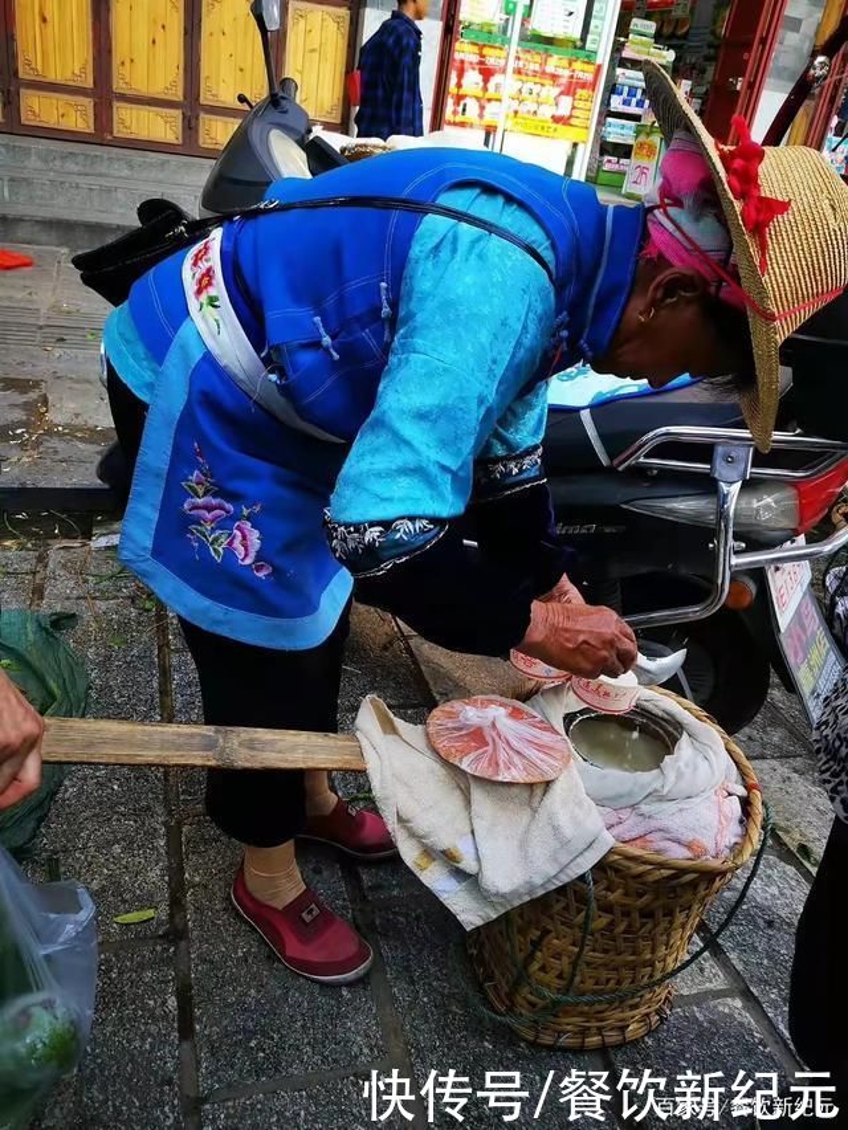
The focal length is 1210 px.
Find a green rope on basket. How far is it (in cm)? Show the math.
Pixel: (584, 937)
Endpoints: (489, 1016), (773, 828)
Span in the image = sqrt((773 - 489)^2 + (1016 - 828)^2) = 341 px
Real span ≈ 40.7 cm
Depth = focal length * real span / span in the image = 1210 * 40.7 / 341 = 144.4 cm
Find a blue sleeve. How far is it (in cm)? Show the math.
Pixel: (445, 378)
Endpoints: (347, 563), (514, 205)
Span in the image = sqrt((514 - 347)^2 + (563 - 205)^2) = 395 px
Real span ≈ 36.2 cm
Depth = focal length * real span / span in the image = 1210 * 36.2 / 395 = 110.9 cm
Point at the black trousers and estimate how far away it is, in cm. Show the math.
Pixel: (251, 693)
Endpoints: (111, 371), (298, 828)
Span in the image = sqrt((298 - 111)^2 + (828 - 371)^2) = 494 px
Real span ≈ 60.6 cm
Depth = focal length * real span / span in the image = 1210 * 60.6 / 494 = 148.4 cm
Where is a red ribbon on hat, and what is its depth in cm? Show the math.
Pixel: (750, 188)
Endpoints: (733, 118), (767, 269)
Span in the image = sqrt((767 - 733)^2 + (269 - 118)^2) = 155 px
Real span ≈ 14.5 cm
Depth = focal length * real span / span in the image = 1210 * 14.5 / 155 = 113.2 cm
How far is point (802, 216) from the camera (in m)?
1.158
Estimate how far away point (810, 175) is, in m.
1.182
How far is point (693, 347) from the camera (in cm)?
122.8
